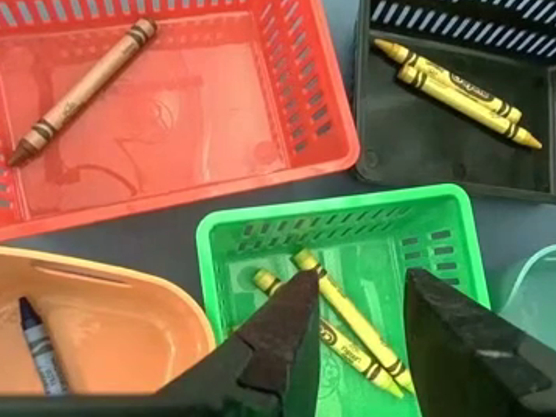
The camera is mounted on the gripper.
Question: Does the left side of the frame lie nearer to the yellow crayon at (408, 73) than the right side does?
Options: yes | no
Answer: no

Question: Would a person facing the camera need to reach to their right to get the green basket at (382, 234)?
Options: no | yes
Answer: no

